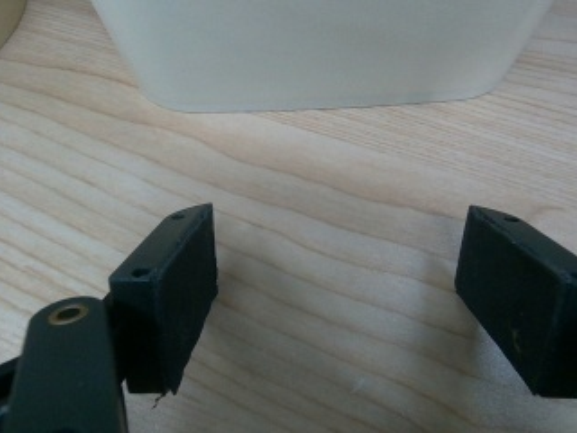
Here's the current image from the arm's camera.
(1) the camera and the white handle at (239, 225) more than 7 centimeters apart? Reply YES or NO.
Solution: no white handle visible
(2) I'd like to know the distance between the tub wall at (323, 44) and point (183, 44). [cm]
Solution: roughly 4 centimeters
